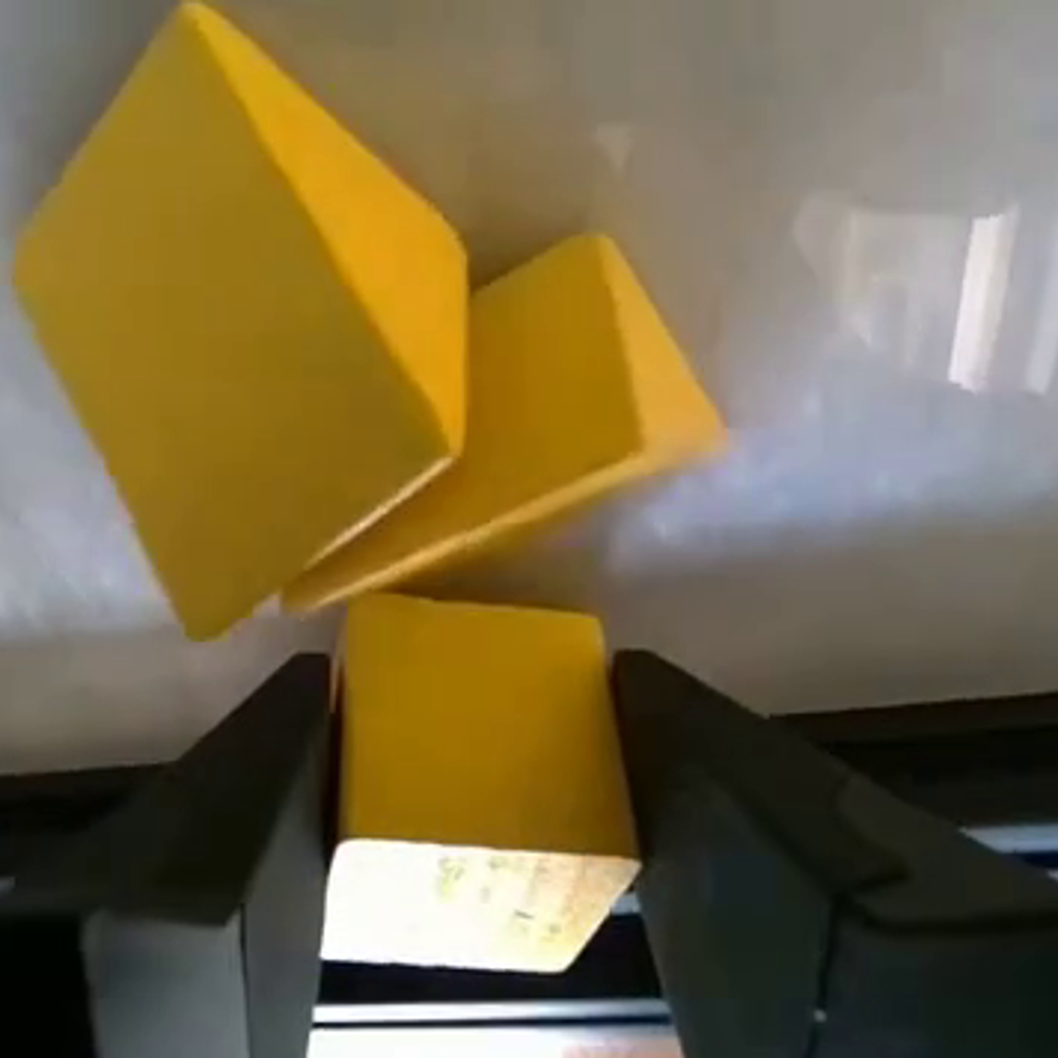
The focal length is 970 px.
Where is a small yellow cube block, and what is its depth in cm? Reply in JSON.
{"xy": [485, 866], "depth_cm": 8.8}
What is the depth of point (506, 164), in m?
0.080
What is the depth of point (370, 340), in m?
0.064
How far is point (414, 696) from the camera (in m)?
0.095
